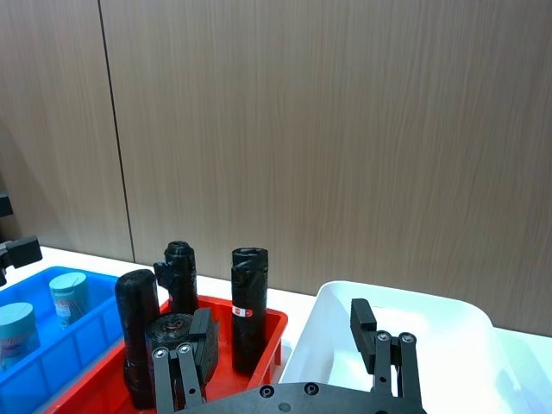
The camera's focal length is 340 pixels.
[INFO] the surface at [421, 70] distance from viewpoint: 469 millimetres
[INFO] range to the blue box at [53, 363]: 405 millimetres
[INFO] lens-to-cotton swabs at [66, 293] distance: 492 millimetres
